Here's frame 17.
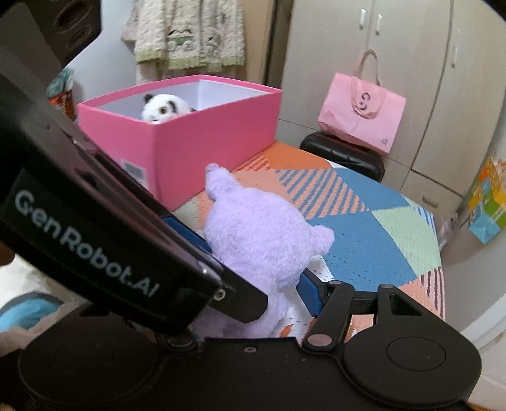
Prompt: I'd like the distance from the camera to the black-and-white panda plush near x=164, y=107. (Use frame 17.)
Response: 0.296 meters.

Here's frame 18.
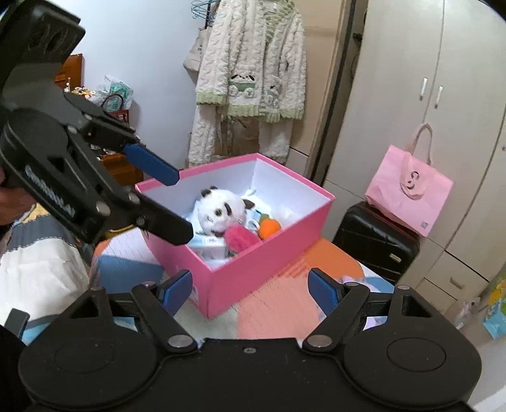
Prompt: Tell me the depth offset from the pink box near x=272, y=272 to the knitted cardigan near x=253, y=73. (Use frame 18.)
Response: 0.510 meters.

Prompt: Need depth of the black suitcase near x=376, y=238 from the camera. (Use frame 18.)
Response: 0.825 meters.

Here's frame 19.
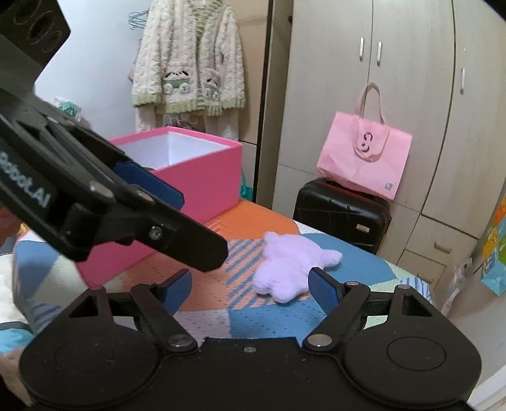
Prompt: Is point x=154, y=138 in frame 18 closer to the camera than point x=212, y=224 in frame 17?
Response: Nope.

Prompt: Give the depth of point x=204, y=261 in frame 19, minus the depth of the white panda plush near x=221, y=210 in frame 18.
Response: -0.257 meters.

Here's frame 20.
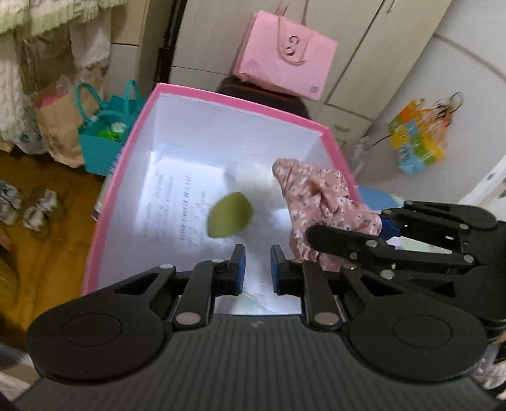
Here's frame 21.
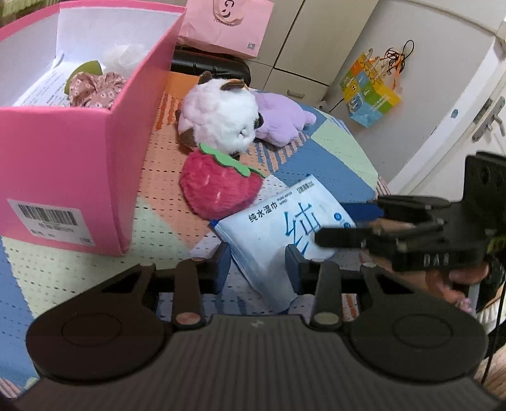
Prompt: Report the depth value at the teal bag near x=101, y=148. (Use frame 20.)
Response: 0.665 meters.

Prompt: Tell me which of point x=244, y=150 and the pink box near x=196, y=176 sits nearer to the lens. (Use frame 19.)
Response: The pink box near x=196, y=176.

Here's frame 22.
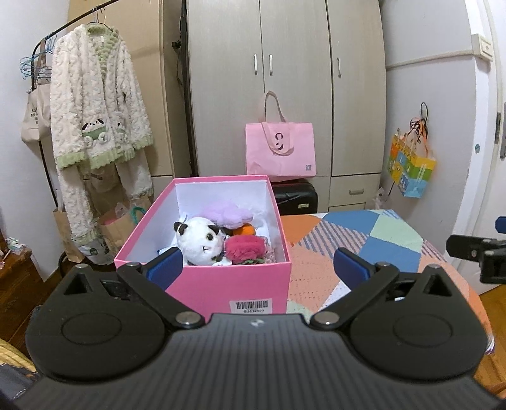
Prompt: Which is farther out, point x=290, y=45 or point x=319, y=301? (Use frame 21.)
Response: Point x=290, y=45.

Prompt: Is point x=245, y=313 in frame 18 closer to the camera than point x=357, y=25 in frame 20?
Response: Yep.

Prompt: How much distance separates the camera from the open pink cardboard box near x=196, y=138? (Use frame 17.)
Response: 0.245 meters.

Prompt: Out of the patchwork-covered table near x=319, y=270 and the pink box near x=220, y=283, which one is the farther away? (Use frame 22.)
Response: The patchwork-covered table.

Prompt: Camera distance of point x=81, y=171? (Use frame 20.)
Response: 0.916 meters.

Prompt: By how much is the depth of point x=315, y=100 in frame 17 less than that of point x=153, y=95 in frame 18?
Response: 0.312 meters.

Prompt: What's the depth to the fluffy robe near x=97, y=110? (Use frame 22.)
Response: 0.759 meters.

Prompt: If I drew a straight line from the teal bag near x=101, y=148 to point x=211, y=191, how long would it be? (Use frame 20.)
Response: 0.618 meters.

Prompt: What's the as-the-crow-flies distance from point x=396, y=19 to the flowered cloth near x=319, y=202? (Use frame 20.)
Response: 1.076 meters.

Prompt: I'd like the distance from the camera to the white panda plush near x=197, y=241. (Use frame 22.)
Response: 0.319 meters.

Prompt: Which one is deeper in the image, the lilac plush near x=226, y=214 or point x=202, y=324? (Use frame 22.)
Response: The lilac plush near x=226, y=214.

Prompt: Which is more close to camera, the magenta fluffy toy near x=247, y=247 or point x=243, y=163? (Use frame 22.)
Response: The magenta fluffy toy near x=247, y=247.

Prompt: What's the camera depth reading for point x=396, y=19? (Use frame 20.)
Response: 0.661 meters.

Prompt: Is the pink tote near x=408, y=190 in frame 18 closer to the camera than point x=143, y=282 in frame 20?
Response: Nope.

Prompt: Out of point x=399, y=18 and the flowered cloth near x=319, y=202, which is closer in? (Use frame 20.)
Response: The flowered cloth near x=319, y=202.

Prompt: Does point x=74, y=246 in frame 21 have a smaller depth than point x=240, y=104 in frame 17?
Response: Yep.

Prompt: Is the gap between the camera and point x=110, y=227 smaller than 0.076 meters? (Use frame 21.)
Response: Nope.

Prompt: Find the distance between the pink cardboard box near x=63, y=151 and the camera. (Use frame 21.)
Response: 0.062 meters.

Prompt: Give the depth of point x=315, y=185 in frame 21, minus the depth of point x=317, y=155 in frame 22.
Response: -0.992 meters.

